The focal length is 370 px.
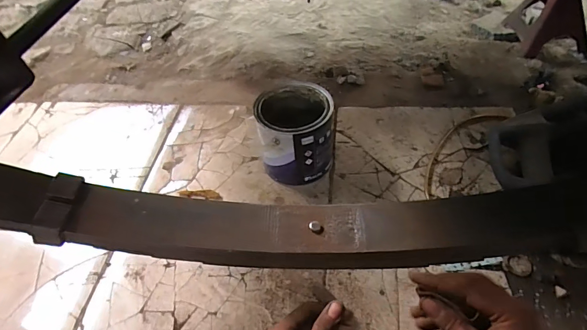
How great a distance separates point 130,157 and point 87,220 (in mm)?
502

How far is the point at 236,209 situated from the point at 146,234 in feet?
0.320

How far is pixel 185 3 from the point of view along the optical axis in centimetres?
125.8

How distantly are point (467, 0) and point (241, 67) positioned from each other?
75.1cm

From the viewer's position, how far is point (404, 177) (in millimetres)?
748

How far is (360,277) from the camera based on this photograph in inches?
24.80

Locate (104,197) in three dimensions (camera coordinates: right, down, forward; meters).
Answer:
(-0.199, 0.034, 0.393)

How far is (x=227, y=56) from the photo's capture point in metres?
1.015

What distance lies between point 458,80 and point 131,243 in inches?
31.40

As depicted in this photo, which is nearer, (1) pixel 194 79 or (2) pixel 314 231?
(2) pixel 314 231

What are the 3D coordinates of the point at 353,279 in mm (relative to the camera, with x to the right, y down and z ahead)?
(102, 193, 628)

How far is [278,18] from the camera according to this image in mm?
1182

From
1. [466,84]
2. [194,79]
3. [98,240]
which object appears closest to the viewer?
[98,240]

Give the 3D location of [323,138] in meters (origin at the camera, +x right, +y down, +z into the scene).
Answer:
(0.055, -0.049, 0.682)

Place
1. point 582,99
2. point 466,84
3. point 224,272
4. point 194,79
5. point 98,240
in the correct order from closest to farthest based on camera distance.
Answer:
point 98,240, point 224,272, point 582,99, point 466,84, point 194,79

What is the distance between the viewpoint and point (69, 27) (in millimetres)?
1187

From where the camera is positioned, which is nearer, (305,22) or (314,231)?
(314,231)

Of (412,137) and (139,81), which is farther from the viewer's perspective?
(139,81)

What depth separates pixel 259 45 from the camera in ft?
3.418

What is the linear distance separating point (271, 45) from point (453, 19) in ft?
1.793

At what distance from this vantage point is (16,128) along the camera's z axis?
36.37 inches

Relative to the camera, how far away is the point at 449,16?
43.78 inches

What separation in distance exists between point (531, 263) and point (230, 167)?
22.99 inches
